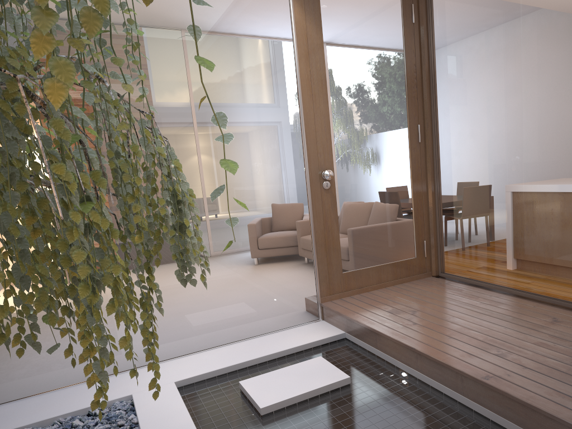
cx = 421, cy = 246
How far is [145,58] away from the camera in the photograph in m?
2.80

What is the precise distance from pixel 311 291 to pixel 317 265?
0.20m

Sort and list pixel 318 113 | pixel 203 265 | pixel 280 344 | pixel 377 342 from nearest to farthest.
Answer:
pixel 203 265 → pixel 377 342 → pixel 280 344 → pixel 318 113

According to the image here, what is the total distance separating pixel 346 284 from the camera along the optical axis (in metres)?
3.74

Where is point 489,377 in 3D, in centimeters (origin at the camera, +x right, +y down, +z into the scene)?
(34, 61, 219)

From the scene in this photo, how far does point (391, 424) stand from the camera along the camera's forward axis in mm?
2196

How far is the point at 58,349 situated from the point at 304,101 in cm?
215

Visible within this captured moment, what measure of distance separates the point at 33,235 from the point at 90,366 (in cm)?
37

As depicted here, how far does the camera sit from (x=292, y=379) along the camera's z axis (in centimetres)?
264

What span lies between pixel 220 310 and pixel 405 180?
1.75 m

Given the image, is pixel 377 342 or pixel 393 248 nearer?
pixel 377 342

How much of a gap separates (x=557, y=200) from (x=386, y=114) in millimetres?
1576

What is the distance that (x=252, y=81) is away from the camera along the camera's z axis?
124 inches

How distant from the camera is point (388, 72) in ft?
12.3

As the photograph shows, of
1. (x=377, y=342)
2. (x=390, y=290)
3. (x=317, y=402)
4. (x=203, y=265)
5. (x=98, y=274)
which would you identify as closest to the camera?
(x=98, y=274)

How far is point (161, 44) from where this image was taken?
9.30ft

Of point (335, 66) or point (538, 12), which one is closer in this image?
point (538, 12)

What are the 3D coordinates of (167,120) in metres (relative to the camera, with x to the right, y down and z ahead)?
(-1.56, -0.78, 2.90)

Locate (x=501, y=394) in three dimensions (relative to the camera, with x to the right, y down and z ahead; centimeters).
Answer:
(38, 65, 208)

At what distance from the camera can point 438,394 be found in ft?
8.05

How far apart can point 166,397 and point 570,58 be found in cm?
299

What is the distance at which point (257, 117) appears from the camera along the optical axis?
10.5 feet

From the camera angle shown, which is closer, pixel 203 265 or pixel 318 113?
pixel 203 265
